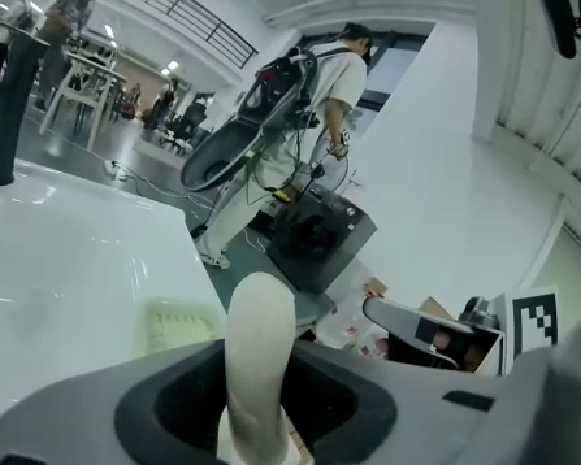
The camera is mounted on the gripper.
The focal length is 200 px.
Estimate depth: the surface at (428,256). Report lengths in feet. approximately 6.1 feet
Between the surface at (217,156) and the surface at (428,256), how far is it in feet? approximately 6.8 feet
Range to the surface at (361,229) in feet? approximately 5.4 feet
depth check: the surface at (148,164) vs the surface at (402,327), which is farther the surface at (148,164)
